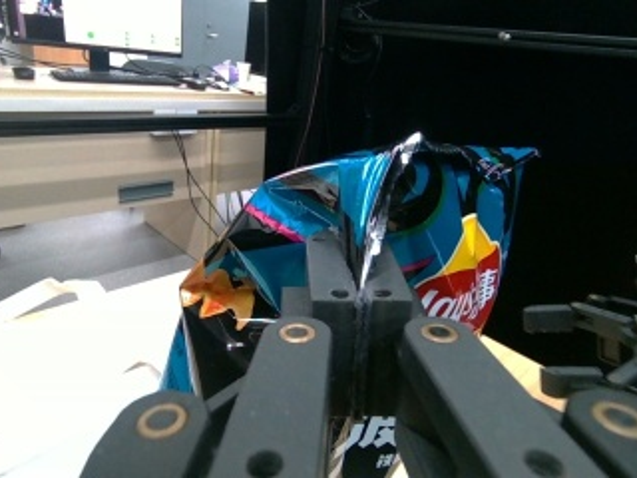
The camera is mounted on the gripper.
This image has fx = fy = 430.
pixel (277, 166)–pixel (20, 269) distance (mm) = 1048
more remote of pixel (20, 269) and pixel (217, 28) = pixel (217, 28)
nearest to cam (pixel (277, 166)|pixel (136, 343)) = pixel (136, 343)
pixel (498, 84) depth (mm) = 1180
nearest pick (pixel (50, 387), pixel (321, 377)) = pixel (321, 377)
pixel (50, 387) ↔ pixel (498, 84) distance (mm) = 1214
